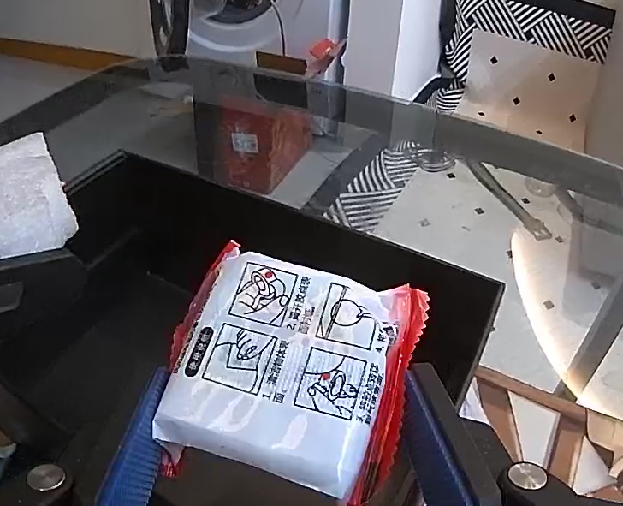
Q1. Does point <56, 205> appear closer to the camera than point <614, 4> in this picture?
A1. yes

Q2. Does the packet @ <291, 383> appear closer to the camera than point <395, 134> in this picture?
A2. yes

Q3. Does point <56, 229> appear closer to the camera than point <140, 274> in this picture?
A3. yes

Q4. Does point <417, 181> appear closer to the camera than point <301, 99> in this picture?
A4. yes

